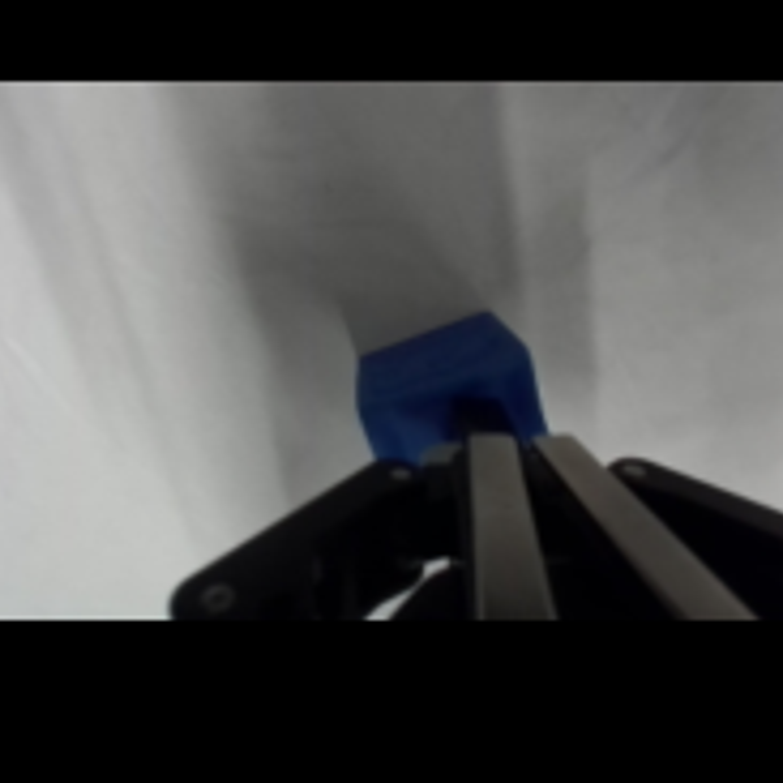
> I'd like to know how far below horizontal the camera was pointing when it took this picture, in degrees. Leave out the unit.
70
